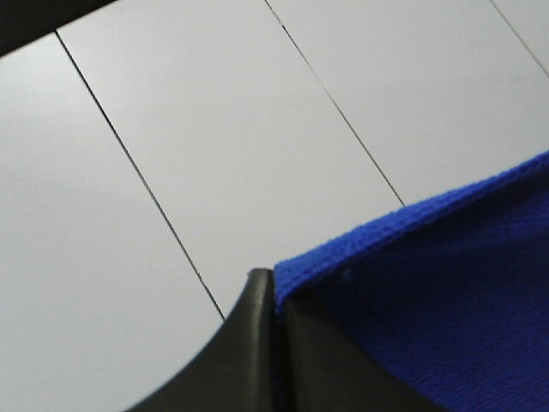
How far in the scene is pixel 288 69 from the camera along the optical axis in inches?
32.30

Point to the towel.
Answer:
(446, 293)

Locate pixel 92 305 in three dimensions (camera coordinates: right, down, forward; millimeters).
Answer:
(-286, 188, 676)

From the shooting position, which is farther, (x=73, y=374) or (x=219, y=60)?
(x=219, y=60)

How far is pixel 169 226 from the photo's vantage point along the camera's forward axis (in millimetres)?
732

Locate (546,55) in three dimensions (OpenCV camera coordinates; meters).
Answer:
(0.551, -0.265, 0.858)

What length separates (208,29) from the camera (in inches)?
32.62

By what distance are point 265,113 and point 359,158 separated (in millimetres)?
196

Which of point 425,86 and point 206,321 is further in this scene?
point 425,86

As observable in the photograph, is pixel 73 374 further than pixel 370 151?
No

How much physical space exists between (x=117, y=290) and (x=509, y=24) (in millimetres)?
904

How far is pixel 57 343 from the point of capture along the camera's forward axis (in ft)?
2.153

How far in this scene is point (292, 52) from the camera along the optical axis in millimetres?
828

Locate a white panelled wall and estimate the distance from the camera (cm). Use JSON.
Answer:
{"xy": [215, 129], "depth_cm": 78.2}

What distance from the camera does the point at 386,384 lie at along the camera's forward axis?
66mm

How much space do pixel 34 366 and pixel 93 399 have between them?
0.103 metres

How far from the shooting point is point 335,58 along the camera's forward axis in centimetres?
83.5

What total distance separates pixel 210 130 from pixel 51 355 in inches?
17.50

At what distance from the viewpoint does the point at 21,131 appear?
2.431ft
